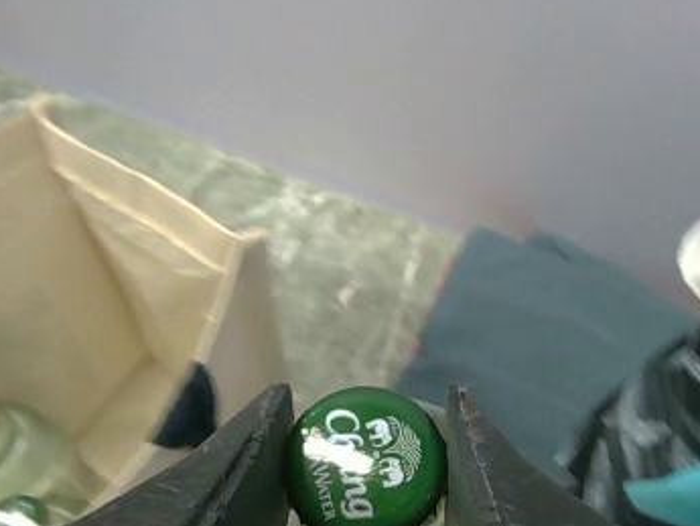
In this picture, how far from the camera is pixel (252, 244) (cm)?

Around 34.6 cm.

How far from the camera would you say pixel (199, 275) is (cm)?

Around 38.7 cm.

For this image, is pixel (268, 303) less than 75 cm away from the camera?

Yes.

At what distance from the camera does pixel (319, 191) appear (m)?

Around 0.694 m.

